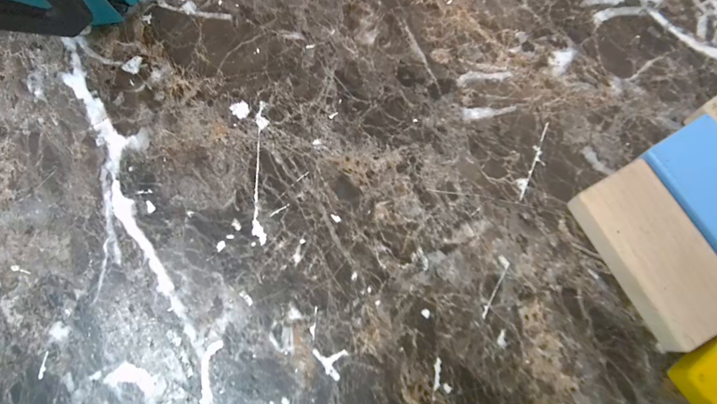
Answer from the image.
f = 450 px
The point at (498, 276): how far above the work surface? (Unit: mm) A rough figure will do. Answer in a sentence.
The point at (498, 276) is 0 millimeters above the work surface.
